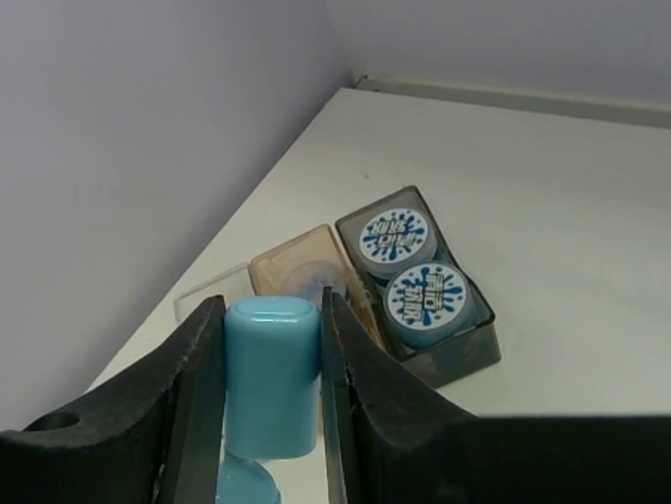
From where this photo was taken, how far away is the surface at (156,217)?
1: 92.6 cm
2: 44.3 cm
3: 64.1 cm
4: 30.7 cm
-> 3
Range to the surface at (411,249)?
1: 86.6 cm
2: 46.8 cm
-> 2
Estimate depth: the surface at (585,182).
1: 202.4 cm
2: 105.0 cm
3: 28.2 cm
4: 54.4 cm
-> 4
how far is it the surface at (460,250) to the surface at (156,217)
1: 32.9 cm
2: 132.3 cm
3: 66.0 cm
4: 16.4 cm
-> 1
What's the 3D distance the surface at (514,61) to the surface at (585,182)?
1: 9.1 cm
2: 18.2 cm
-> 2
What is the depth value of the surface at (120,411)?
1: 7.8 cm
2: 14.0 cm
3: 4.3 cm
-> 1
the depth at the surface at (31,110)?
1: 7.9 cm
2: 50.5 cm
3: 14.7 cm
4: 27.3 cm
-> 2
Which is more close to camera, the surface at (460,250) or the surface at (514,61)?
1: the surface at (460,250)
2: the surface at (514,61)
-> 1
